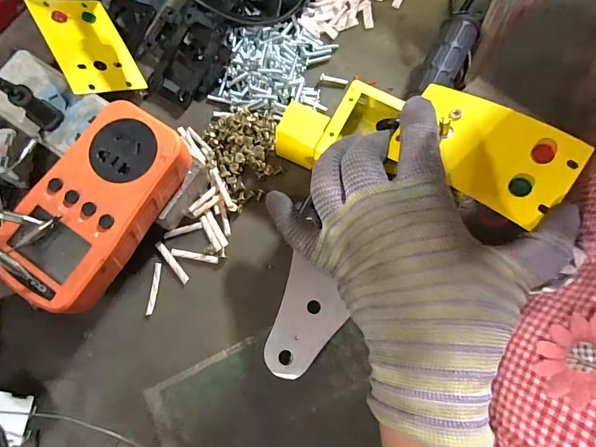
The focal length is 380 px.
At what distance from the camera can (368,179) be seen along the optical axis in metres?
0.210

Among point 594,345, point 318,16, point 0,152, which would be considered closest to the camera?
point 594,345

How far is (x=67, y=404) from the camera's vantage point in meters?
0.240

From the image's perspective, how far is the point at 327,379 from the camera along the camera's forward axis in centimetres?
25.5

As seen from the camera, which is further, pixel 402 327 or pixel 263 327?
pixel 263 327

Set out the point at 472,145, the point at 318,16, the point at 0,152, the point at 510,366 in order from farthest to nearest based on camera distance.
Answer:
the point at 318,16
the point at 0,152
the point at 472,145
the point at 510,366

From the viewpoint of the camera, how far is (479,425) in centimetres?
18.2

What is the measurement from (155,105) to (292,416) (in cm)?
25.9

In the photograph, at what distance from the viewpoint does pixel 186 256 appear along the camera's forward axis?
10.68 inches

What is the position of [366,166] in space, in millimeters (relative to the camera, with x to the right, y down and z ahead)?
(37, -32, 214)

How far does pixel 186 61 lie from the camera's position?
0.314 metres

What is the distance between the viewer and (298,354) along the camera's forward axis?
23.9 cm

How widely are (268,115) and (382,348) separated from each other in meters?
0.194

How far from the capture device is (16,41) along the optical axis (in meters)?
0.320

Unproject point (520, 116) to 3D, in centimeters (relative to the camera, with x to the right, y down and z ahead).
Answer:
(12.6, -6.2, 22.9)

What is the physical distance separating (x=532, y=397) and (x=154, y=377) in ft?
0.706

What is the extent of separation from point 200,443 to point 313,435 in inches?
2.87

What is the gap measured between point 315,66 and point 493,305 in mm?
227

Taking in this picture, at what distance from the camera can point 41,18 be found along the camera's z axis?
0.889 ft

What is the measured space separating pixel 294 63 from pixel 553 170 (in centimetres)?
19.8

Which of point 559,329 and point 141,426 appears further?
point 141,426

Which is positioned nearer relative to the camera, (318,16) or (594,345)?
(594,345)

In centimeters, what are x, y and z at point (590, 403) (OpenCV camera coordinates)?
(11.4, 7.0, 16.1)
